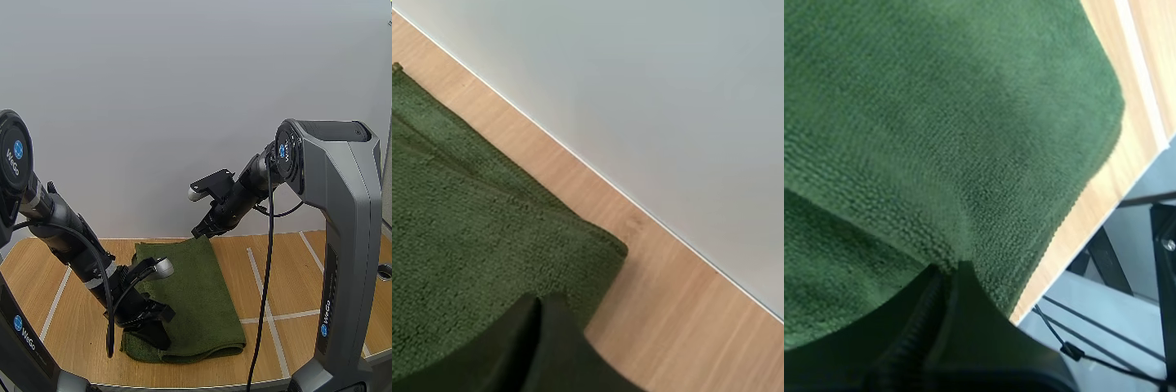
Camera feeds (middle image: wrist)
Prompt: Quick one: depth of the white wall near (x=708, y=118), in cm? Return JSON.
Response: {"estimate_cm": 13.1}

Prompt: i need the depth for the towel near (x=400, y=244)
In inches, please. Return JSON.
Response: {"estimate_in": 6.5}

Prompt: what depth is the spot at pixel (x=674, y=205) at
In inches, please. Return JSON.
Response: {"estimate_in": 7.1}

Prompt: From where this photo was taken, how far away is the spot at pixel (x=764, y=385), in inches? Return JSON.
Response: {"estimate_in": 6.6}

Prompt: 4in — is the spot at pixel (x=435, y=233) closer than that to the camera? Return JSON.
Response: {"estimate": false}

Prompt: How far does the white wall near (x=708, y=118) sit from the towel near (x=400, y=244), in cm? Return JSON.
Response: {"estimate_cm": 13.9}

